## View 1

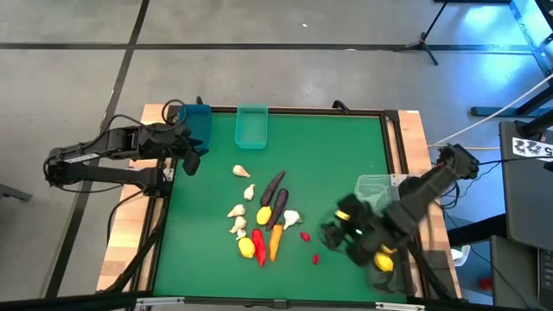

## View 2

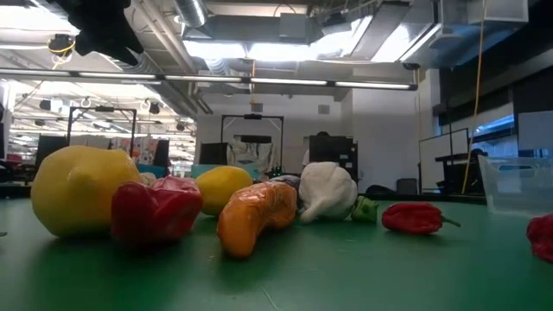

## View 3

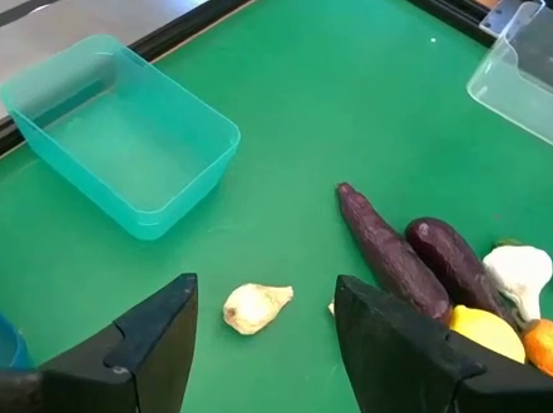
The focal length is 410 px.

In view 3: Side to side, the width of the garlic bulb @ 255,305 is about 47 mm.
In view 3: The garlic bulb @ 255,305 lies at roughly 315 mm from the camera.
